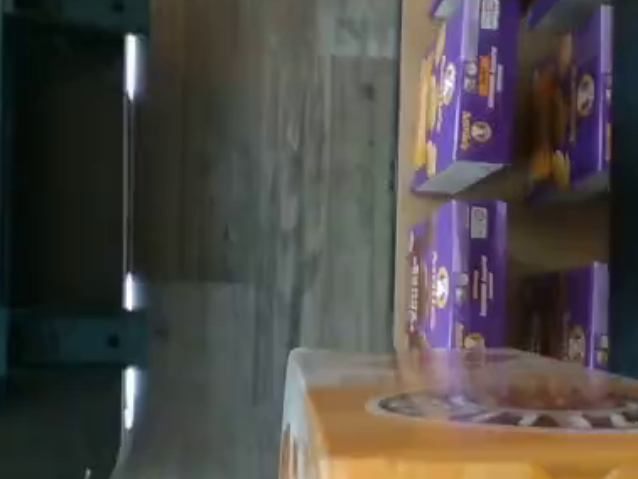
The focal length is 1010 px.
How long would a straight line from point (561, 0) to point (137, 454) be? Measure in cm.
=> 61.0
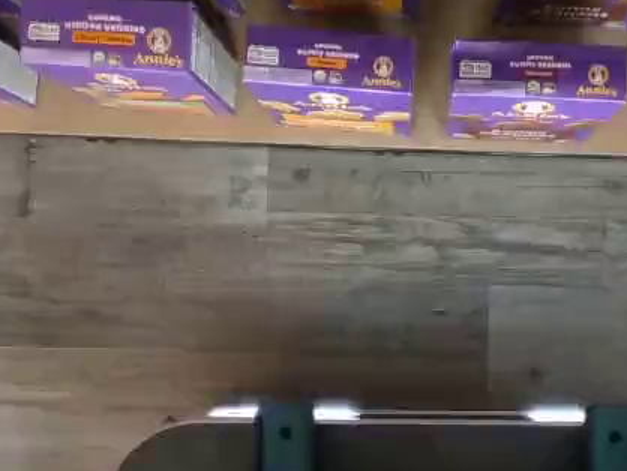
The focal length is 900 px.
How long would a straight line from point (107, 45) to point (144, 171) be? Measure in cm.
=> 29.0
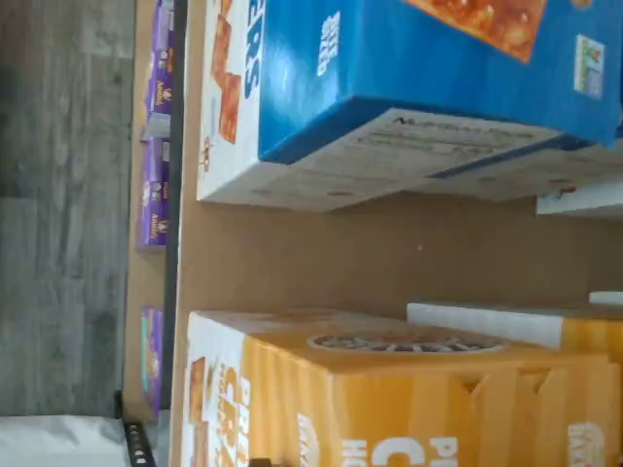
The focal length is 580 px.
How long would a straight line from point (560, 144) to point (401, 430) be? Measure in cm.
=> 8.8
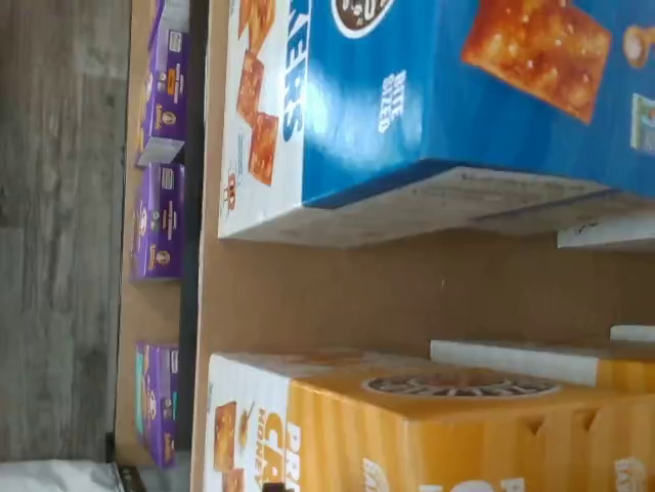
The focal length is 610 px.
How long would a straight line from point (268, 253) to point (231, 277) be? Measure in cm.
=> 2.4
